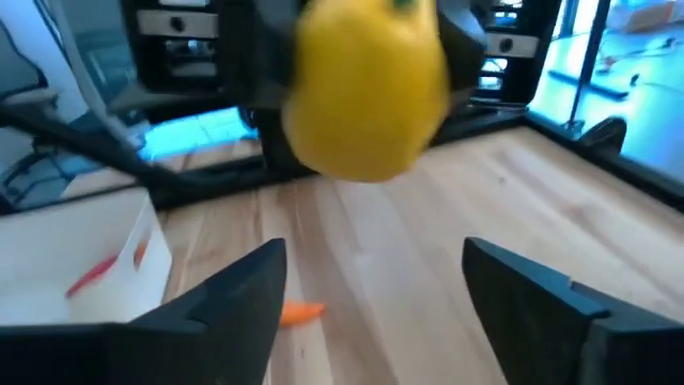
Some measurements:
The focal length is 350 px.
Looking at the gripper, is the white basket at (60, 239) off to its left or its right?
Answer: left
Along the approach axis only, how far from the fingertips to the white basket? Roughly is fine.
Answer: 22 centimeters
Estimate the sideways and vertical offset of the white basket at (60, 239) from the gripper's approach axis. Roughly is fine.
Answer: left 31 centimeters, down 11 centimeters
